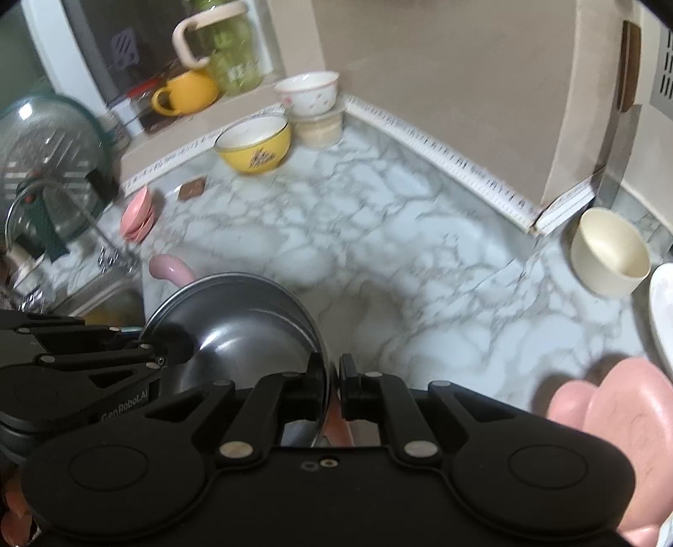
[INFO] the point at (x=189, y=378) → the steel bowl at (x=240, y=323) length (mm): 48
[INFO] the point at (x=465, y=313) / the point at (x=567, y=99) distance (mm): 234
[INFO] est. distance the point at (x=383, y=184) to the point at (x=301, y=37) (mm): 343
